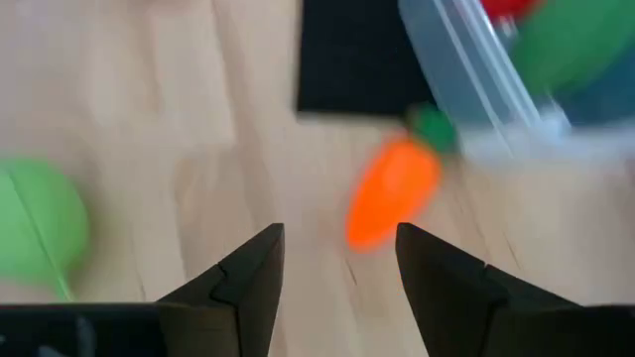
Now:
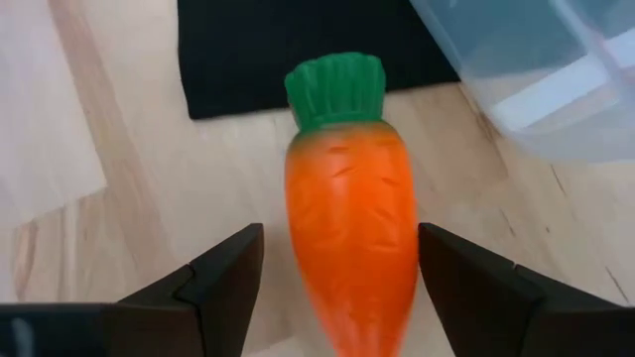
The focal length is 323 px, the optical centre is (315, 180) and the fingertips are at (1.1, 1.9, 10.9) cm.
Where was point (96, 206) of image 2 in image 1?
[229, 160]
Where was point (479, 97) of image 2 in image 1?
[459, 136]
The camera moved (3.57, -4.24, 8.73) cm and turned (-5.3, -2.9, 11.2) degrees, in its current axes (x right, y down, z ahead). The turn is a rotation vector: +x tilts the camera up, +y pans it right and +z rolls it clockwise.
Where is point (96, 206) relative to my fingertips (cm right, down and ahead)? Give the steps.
Same point in image 1: (229, 160)
Lens distortion: small
With the camera's turn undone = (229, 160) rotated by (5.3, 2.9, -11.2) degrees = (240, 146)
Shift in x = 240 - 96 = 144 px
Pixels from centre = 240 - 315 = -75 px
Depth = (focal length · move right - pixels from centre · move ahead) / shift = (323 · 3.57 - (-75) · 8.73) / 144 = (1153.11 - (-654.75)) / 144 = 1807.86 / 144 = 12.6 cm
Right of the camera = (x - centre x) · depth / focal length = (96 - 315) · 12.6 / 323 = -8.5 cm
Down from the camera = (y - centre y) · depth / focal length = (206 - 180) · 12.6 / 323 = 1.0 cm
From the fingertips = (right, down, depth) - fingertips = (-8.5, 1.0, 12.6) - (1.1, 1.9, 10.9) = (-9.6, -0.9, 1.7) cm
Between the fingers? no
